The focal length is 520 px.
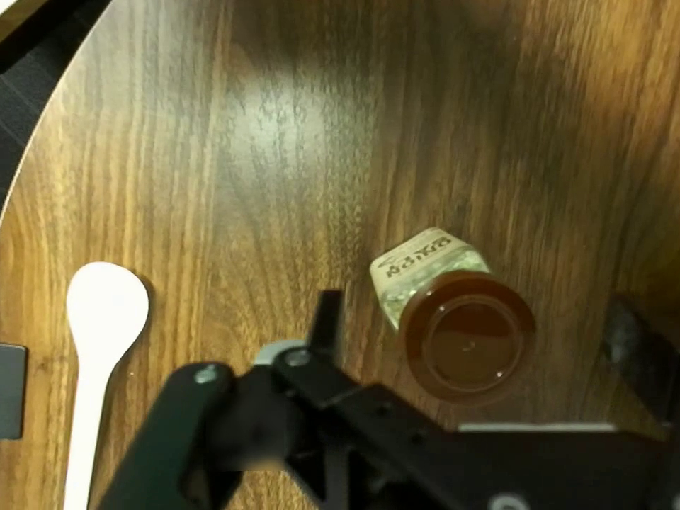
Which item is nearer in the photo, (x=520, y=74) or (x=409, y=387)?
(x=520, y=74)

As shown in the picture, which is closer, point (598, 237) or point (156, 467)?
point (156, 467)

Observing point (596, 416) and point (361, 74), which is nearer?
point (361, 74)

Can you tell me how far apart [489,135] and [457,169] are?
0.077 feet

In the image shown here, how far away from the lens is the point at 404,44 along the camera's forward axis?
0.824ft

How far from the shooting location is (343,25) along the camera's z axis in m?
0.250

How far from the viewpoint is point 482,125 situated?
0.257m

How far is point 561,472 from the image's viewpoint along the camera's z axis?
83 millimetres

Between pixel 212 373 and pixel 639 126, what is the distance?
0.250m

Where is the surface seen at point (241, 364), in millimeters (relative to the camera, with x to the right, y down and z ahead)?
(-51, 57, 275)

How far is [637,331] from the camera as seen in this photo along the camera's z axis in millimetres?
139

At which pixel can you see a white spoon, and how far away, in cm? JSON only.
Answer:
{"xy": [106, 312], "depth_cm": 26.2}

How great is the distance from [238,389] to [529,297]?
19.9 centimetres

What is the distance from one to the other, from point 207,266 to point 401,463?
0.672 ft

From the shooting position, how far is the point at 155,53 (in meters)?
0.252

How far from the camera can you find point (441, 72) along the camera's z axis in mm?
253

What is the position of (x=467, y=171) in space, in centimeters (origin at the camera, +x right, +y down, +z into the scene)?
(6.5, -4.3, 26.0)

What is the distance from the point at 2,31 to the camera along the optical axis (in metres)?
0.475
